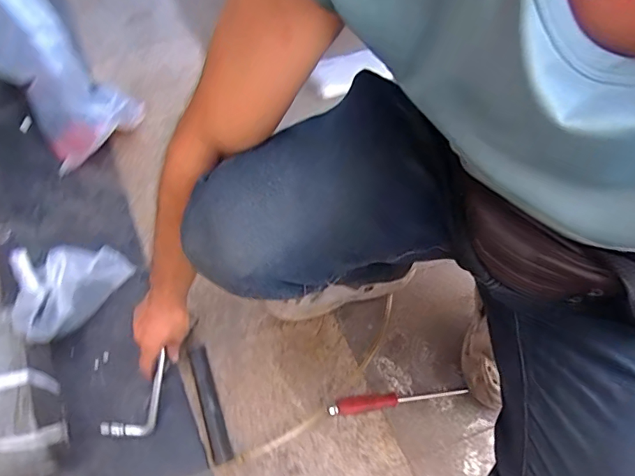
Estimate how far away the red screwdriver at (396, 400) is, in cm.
74.7
